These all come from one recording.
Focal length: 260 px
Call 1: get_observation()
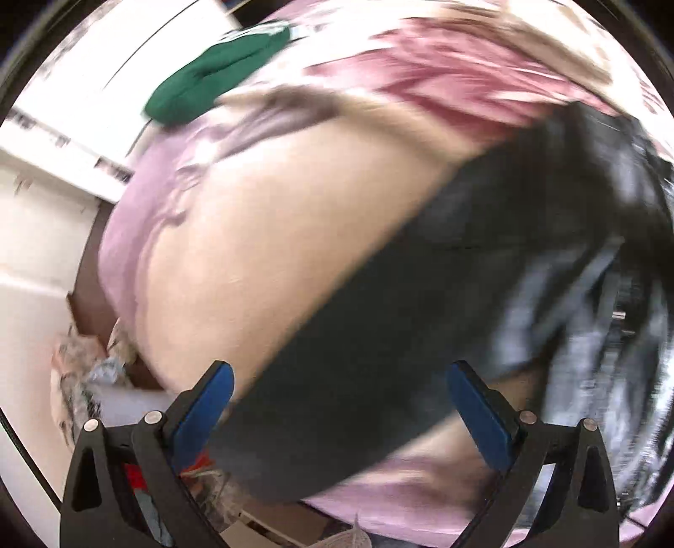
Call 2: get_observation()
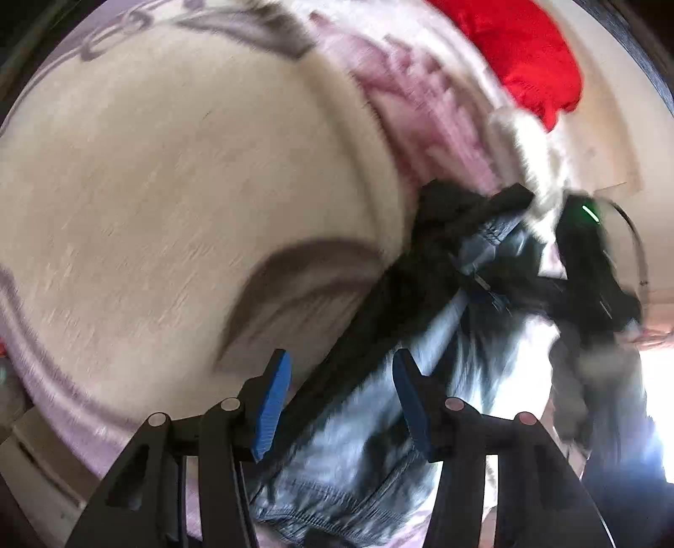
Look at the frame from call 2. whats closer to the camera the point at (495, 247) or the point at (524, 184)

The point at (495, 247).

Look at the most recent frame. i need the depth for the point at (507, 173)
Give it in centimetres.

36.4 cm.

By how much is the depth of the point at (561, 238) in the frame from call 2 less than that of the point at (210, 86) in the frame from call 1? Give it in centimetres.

12.4 cm.

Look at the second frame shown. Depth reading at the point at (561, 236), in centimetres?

14.1 cm.

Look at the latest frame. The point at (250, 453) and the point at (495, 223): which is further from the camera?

The point at (495, 223).

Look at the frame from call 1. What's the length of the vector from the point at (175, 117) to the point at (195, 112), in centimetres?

4.6 cm.

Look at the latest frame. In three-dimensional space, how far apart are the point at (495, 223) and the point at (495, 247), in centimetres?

1.8 cm.

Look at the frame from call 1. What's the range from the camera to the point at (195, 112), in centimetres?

29.2 cm.

